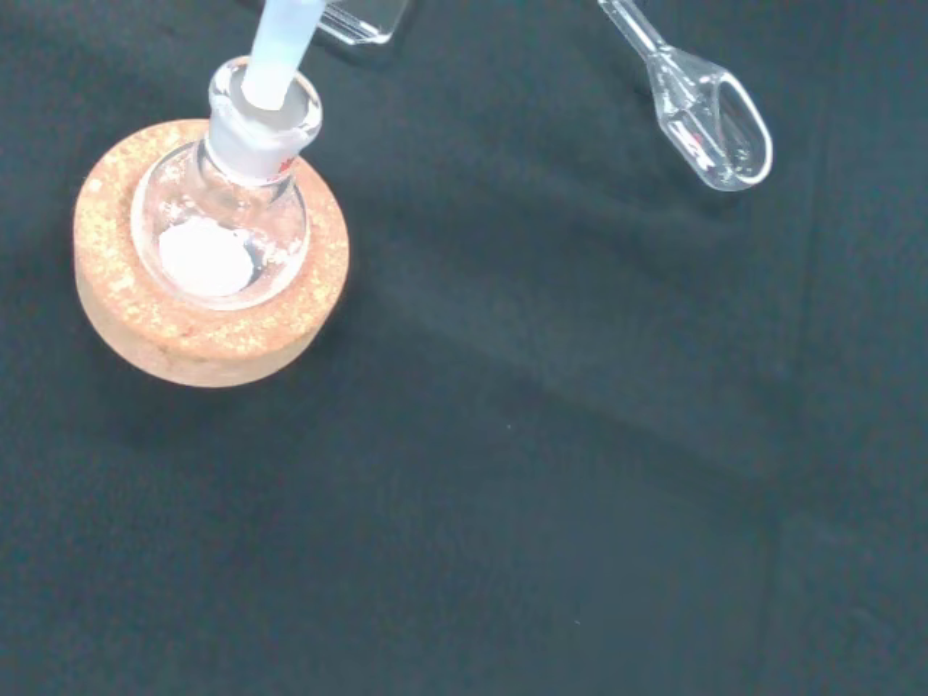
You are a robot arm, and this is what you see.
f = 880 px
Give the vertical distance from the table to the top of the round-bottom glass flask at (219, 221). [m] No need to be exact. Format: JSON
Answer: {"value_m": 0.09}
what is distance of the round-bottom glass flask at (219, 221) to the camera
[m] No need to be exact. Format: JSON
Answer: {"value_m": 0.24}
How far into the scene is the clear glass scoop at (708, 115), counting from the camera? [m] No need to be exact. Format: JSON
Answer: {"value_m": 0.39}
